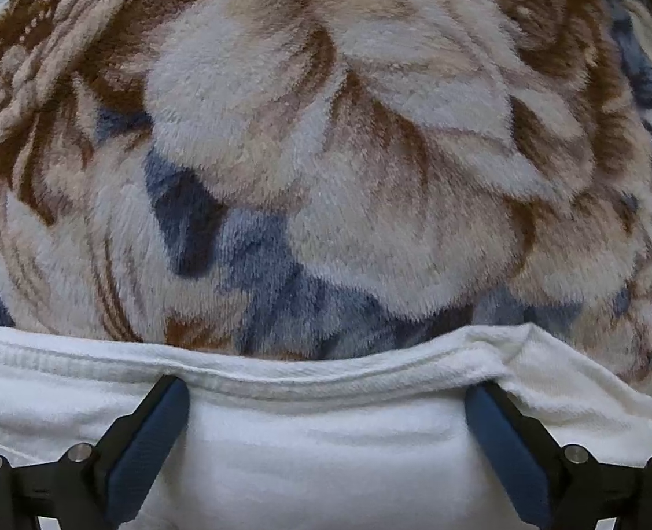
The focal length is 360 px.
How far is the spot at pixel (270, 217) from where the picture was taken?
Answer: The camera is 10.2 centimeters from the spot at pixel (270, 217).
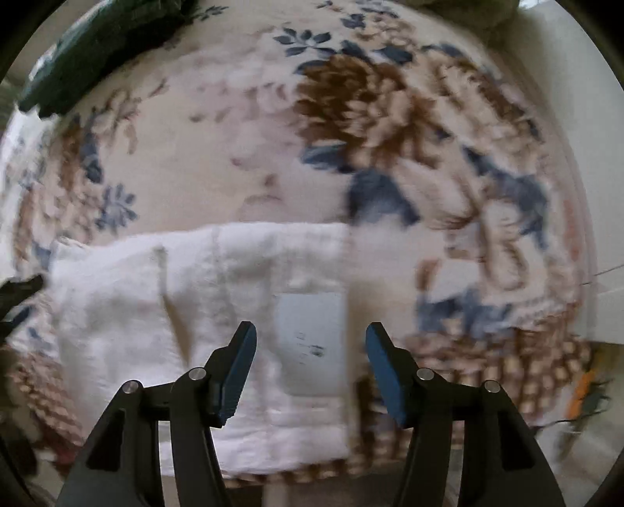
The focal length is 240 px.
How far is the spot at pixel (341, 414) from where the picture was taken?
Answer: The camera is 16.2 centimeters from the spot at pixel (341, 414).
